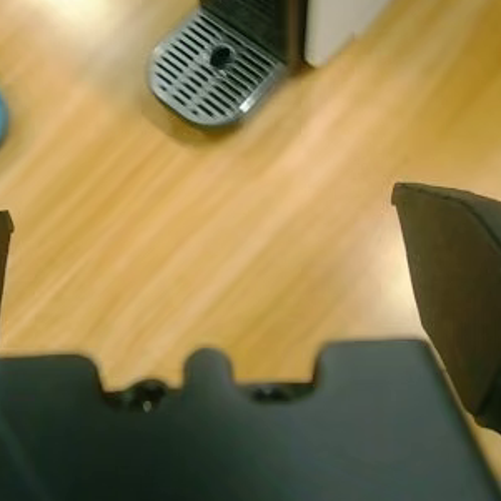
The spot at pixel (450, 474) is 277mm above the table.
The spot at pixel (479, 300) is 235mm above the table.
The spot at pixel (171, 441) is 277mm above the table.
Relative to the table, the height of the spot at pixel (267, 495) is 280mm.
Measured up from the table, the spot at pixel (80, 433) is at 277mm.
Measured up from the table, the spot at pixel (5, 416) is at 277mm.
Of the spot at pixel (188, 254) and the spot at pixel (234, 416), the spot at pixel (234, 416) is higher.
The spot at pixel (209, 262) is 0mm above the table.
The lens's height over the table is 329mm.
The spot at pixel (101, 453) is 278mm above the table.
